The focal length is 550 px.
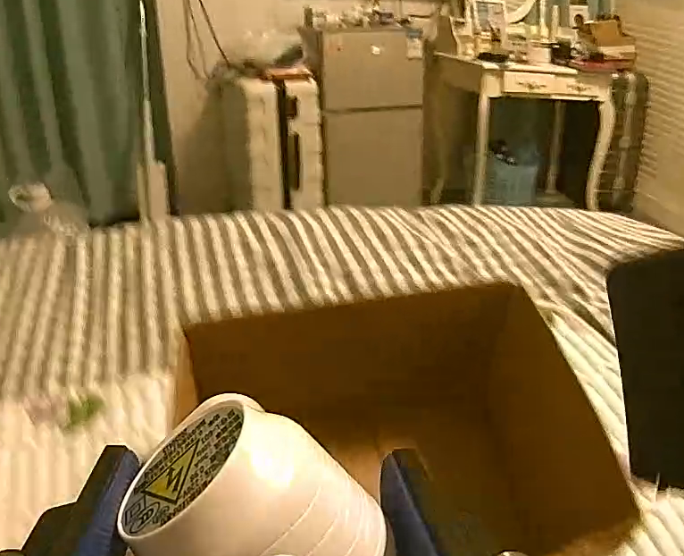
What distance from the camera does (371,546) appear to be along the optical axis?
0.098 metres

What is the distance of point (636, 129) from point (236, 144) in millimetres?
1878

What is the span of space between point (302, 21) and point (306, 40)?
278 millimetres

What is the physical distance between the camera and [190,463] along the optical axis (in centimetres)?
9.3

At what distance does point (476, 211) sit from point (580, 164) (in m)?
2.114

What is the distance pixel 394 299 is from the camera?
342 mm

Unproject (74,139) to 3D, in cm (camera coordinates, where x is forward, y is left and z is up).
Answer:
(203.1, 108.1, 59.1)

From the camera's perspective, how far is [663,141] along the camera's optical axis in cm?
228.4

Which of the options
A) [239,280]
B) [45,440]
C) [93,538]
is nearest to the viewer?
[93,538]

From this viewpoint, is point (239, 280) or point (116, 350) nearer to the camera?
point (116, 350)

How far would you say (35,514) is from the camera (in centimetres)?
29.5

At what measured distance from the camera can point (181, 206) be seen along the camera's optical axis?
229.0 cm

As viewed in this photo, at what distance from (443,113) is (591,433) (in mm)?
2239

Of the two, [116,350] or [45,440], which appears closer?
[45,440]

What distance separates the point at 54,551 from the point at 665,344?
0.134m

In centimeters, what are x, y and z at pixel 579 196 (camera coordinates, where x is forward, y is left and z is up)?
(253.5, -118.9, 41.4)

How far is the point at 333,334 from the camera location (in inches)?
13.62

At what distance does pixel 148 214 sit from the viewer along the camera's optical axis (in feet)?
7.034

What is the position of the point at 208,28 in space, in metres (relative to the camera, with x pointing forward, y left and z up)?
(2.001, 0.500, 1.011)

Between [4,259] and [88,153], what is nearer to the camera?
[4,259]

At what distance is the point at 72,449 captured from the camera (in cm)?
34.9

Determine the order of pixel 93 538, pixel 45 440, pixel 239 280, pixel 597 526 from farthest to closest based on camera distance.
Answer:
pixel 239 280
pixel 45 440
pixel 597 526
pixel 93 538

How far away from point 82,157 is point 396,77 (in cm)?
130.2
